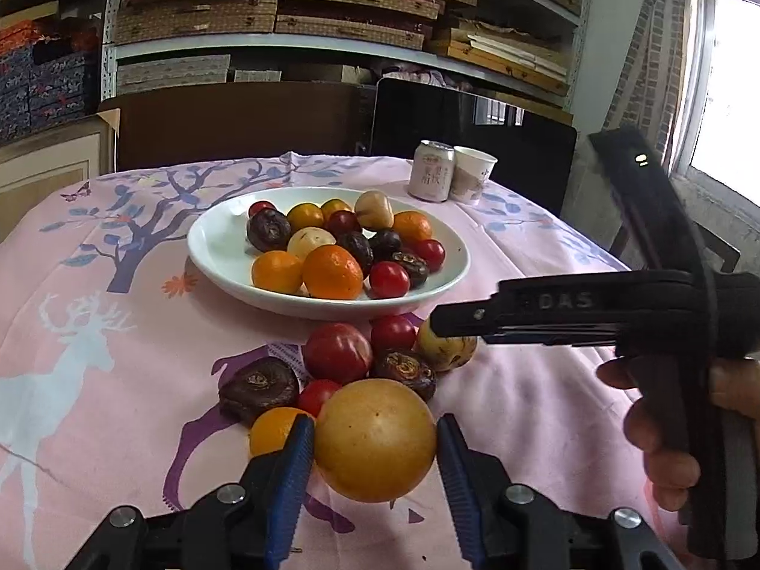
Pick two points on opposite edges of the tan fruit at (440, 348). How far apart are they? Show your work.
Physical size ≈ 3.8 cm
Edges: (417, 337), (468, 361)
Size in pixels = √((468 - 417)² + (361 - 337)²) = 56 px
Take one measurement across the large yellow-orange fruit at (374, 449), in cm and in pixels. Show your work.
Physical size ≈ 4.2 cm
Edges: (374, 378), (374, 503)
Size in pixels = 503 - 378 = 125 px
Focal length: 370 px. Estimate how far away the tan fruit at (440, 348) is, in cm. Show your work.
Depth = focal length · physical size / size in pixels = 370 · 3.8 / 56 = 25.1 cm
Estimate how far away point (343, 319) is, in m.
0.25
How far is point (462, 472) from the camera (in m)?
0.09
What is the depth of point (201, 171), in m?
0.52
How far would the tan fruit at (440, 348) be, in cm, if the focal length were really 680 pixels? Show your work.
Depth = focal length · physical size / size in pixels = 680 · 3.8 / 56 = 46.1 cm
